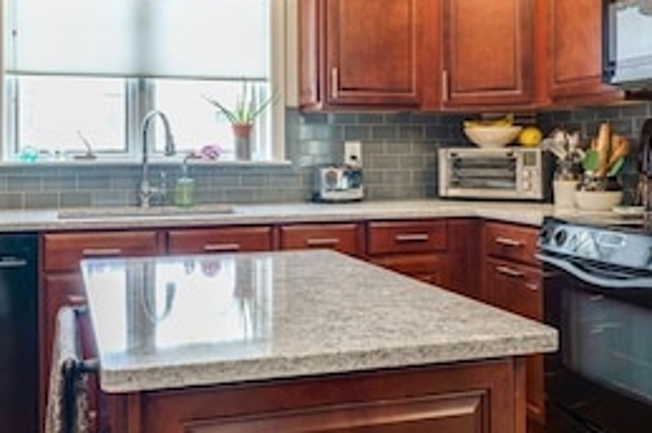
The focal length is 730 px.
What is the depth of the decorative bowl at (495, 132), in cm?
356.8
